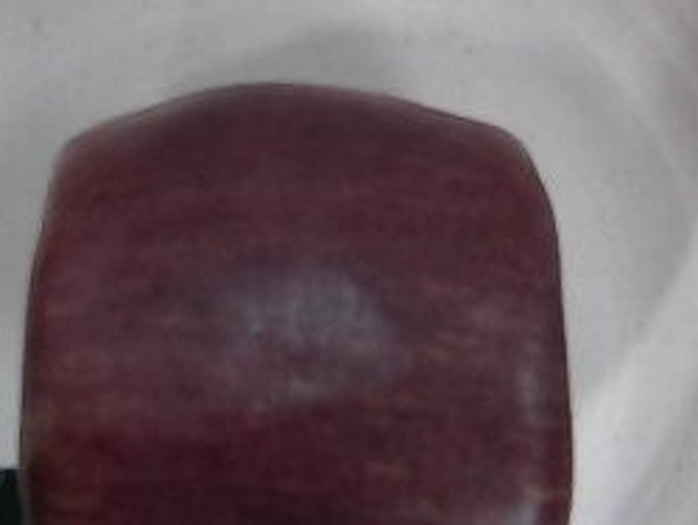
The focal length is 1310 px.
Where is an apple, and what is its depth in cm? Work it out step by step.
Pixel: (297, 417)
Edges: (23, 386), (568, 386)
Span in the image = 568 - 23 = 545 px
Real span ~ 5.8 cm
Depth = focal length * real span / span in the image = 1310 * 5.8 / 545 = 13.9 cm
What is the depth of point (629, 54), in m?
0.191
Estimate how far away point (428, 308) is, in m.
0.136
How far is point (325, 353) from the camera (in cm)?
13.4
